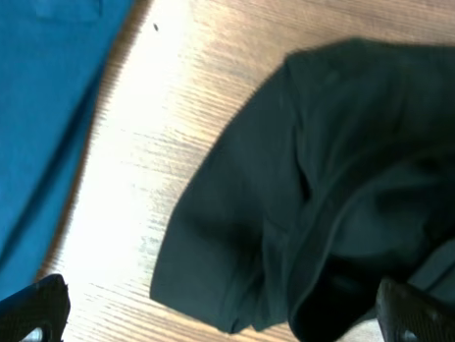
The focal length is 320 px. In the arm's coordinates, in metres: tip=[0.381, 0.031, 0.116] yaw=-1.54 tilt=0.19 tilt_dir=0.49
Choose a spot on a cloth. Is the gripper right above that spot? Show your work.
Cloth: at (363, 131)
Where the gripper would land: (239, 177)
Error right in the image ≈ 0.072 m
Error up in the image ≈ 0.033 m
Image right, in the arm's axes = (cos(yaw), sin(yaw)) = (cos(-1.54), sin(-1.54)) = (0.031, -1.000)
Image up, in the arm's axes = (-sin(yaw), cos(yaw)) = (1.000, 0.031)
Move = error right × image right + error up × image up = 0.072 × (0.031, -1.000) + 0.033 × (1.000, 0.031) = (0.035, -0.071) m
New position = tip + move = (0.381, 0.031) + (0.035, -0.071) = (0.416, -0.040) m
Distance to move = √(0.035² + (-0.071)²) = 0.079 m
Lined up (within 0.02 m)? 0.079 ≥ 0.02, so no
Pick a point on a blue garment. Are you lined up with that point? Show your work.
Blue garment: at (10, 54)
Where the gripper would land: (239, 177)
Error right in the image ≈ -0.133 m
Error up in the image ≈ 0.074 m
Image right, in the arm's axes = (cos(yaw), sin(yaw)) = (cos(-1.54), sin(-1.54)) = (0.031, -1.000)
Image up, in the arm's axes = (-sin(yaw), cos(yaw)) = (1.000, 0.031)
Move = error right × image right + error up × image up = -0.133 × (0.031, -1.000) + 0.074 × (1.000, 0.031) = (0.070, 0.135) m
New position = tip + move = (0.381, 0.031) + (0.070, 0.135) = (0.451, 0.166) m
Distance to move = √(0.070² + 0.135²) = 0.152 m
Lined up (within 0.02 m)? 0.152 ≥ 0.02, so no
